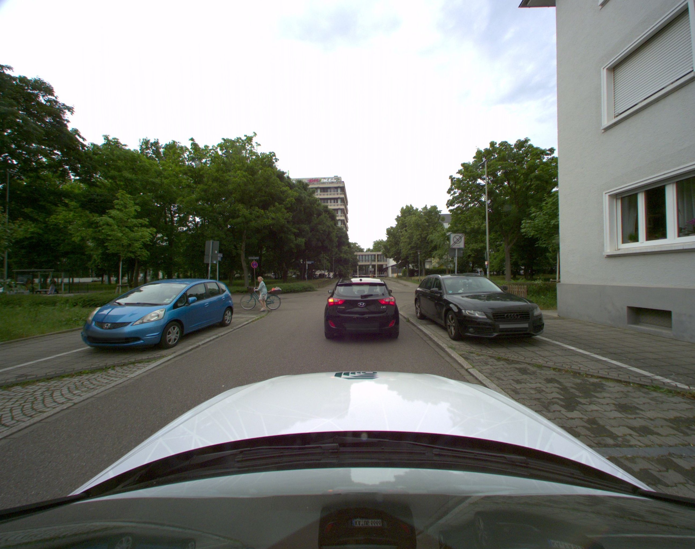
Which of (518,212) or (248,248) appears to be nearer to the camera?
(518,212)

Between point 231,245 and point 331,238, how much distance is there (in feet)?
34.7

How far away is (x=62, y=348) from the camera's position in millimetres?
5693

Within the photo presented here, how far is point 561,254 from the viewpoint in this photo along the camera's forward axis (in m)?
7.84

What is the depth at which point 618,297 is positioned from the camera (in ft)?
20.1

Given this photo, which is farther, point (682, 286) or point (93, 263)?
point (93, 263)

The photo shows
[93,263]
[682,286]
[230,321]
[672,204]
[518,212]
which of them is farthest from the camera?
[93,263]

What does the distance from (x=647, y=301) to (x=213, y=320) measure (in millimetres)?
10527

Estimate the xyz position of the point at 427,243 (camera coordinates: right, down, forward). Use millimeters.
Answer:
(12008, -4652, 41596)

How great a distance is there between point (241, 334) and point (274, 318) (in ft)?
8.51

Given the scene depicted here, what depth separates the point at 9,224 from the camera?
7.16m

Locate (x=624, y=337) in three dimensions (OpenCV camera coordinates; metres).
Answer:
(5.56, 1.29, 5.31)

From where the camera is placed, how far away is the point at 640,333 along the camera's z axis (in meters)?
5.56

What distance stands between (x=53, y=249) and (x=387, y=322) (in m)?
44.8

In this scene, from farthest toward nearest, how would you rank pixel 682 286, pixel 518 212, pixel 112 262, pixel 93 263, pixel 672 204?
pixel 112 262 > pixel 93 263 > pixel 518 212 > pixel 672 204 > pixel 682 286

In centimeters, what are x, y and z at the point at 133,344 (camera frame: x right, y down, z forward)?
(-443, 143, 525)

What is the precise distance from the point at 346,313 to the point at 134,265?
122 feet

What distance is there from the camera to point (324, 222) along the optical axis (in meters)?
28.9

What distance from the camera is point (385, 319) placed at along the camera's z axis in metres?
5.71

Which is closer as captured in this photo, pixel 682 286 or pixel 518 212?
pixel 682 286

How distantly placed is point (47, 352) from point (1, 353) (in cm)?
88

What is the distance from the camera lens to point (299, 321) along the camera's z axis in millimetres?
8809

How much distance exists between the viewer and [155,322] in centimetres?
549
